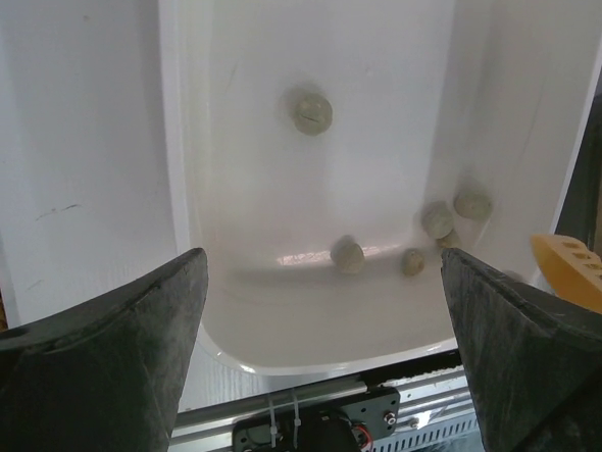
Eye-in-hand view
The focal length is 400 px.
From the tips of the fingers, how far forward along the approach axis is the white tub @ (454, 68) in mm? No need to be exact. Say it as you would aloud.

two hundred sixty millimetres

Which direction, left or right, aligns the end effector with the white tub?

right

